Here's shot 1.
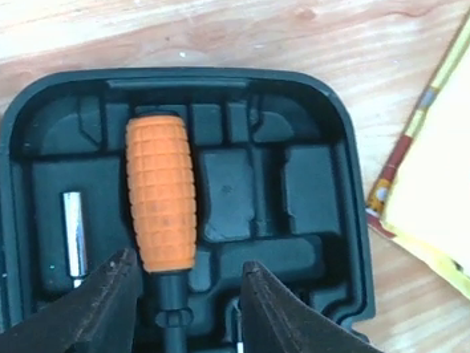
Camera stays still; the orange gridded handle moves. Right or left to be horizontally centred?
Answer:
right
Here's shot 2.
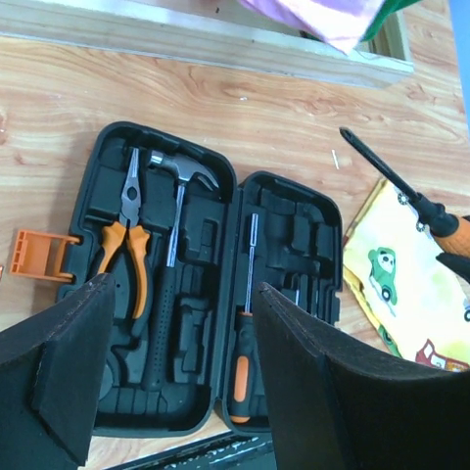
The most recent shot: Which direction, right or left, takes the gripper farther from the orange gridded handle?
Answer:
left
